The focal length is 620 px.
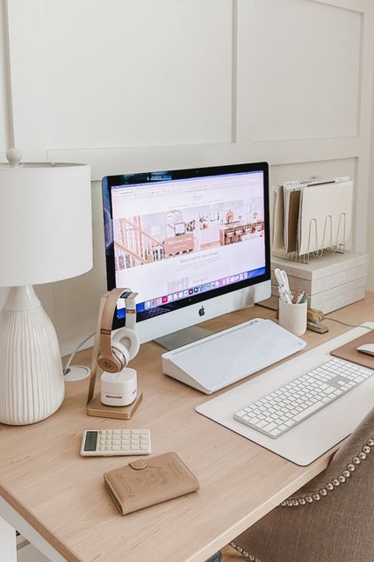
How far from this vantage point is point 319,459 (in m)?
1.11

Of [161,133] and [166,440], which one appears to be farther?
[161,133]

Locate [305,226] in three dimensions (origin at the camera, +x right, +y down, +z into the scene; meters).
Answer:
(0.36, -0.17, 1.86)

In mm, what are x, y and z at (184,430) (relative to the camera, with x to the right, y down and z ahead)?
(-4, 290, 1208)

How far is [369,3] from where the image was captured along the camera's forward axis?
2.43 meters

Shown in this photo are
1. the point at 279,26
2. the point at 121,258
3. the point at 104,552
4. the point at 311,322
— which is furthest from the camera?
the point at 279,26

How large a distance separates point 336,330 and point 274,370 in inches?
14.0

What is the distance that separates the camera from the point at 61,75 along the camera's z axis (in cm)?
151

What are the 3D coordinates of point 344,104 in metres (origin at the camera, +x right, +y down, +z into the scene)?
(0.63, -0.70, 2.45)

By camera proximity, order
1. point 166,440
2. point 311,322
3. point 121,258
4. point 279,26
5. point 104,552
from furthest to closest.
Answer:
1. point 279,26
2. point 311,322
3. point 121,258
4. point 166,440
5. point 104,552

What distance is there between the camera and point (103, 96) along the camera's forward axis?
1.61m

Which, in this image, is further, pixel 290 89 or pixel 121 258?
pixel 290 89

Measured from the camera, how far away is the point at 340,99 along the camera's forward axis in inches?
95.2

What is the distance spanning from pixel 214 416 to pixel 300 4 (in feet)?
5.10

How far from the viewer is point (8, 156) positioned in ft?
3.92

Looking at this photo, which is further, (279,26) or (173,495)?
(279,26)

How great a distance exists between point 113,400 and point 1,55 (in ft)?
2.62

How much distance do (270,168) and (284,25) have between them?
1.57 feet

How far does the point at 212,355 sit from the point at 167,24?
0.93 meters

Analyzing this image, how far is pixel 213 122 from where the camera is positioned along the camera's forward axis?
192 cm

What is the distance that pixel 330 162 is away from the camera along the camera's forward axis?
2.44 meters

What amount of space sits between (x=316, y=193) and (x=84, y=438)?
1.08m

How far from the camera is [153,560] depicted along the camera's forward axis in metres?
0.87
